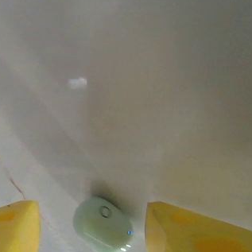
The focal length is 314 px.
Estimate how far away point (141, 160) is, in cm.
9.1
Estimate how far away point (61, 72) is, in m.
0.085
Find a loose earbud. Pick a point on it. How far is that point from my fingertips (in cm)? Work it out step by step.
Where the fingertips would meet: at (92, 215), depth ≈ 9.4 cm
Loose earbud: at (104, 230), depth ≈ 10.0 cm
Forward = object depth - fingertip depth = 10.0 - 9.4 = 0.6 cm
Right of the fingertips ≈ 0.4 cm
Down from the fingertips ≈ 0.7 cm
Distance = √(forward² + right² + down²) = √(0.6² + 0.4² + 0.7²) = 1.0 cm
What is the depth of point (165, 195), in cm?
9.5
